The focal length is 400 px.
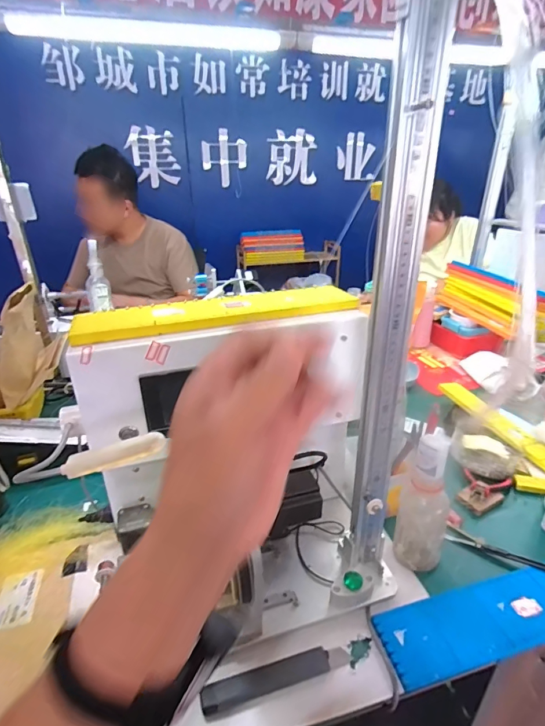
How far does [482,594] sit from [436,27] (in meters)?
0.62

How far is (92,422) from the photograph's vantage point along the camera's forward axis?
1.506ft

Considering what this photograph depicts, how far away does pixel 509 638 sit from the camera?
47.4cm

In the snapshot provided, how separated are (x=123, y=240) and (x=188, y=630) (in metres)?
1.76

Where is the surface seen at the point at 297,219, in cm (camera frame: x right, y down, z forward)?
(17.4, -97.9, 272.5)

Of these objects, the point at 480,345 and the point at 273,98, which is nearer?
the point at 480,345

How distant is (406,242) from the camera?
365mm

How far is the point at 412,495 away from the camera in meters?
0.55

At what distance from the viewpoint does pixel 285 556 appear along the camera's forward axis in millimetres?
567

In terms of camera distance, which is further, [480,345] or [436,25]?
[480,345]

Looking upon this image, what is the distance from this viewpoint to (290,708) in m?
0.43

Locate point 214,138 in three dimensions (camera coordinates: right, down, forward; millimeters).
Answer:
(-347, -1351, 2396)

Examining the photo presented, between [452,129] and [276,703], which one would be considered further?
[452,129]

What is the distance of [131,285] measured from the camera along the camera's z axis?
1748 mm

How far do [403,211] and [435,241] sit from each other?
156.9 cm

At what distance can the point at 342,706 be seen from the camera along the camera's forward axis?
43.2 cm

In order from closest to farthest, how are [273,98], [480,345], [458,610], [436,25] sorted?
[436,25] < [458,610] < [480,345] < [273,98]

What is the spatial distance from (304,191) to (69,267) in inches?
60.05

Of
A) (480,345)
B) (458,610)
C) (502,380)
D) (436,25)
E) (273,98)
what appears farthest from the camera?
(273,98)

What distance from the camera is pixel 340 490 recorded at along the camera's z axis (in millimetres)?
638

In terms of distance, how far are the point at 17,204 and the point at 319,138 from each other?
2.03 meters

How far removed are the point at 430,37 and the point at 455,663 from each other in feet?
2.01

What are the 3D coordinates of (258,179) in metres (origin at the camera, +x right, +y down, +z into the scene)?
(-0.091, -1.166, 2.530)
